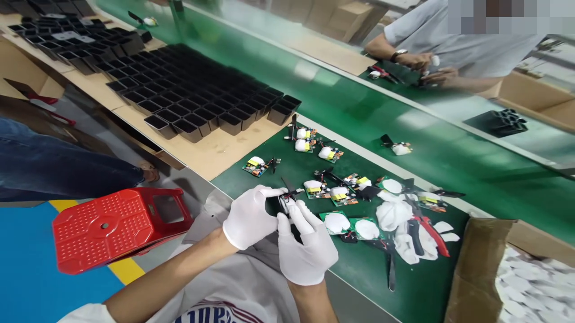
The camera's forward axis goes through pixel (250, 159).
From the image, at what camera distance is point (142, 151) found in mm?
1115

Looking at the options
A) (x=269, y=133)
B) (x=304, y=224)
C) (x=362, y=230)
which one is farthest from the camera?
(x=269, y=133)

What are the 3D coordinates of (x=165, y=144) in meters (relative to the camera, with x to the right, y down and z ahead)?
(-0.211, -0.050, 0.372)

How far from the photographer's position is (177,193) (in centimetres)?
98.8

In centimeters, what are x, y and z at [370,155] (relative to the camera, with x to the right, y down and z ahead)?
(34.1, -1.6, 42.3)

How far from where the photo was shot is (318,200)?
1.127ft

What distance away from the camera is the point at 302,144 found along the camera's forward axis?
392 mm

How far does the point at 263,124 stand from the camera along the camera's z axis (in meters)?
0.43

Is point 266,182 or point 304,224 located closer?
point 304,224

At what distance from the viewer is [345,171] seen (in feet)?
1.28

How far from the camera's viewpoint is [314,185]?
1.103 ft

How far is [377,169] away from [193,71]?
65.2 centimetres

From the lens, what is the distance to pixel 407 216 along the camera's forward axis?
0.33 m

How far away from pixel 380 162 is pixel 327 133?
17.8 centimetres

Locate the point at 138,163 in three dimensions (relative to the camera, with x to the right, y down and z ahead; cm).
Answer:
(-79.9, 3.5, 106.4)

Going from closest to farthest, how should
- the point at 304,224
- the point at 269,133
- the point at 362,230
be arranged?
1. the point at 304,224
2. the point at 362,230
3. the point at 269,133

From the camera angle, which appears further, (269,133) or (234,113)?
(269,133)

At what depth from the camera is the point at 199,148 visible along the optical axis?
37.5 cm

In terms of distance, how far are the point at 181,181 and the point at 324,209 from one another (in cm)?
99.1

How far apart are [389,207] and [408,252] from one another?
0.374ft

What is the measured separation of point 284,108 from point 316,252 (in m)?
0.40

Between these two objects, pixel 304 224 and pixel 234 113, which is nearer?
pixel 304 224

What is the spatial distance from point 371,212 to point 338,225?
11.4 cm
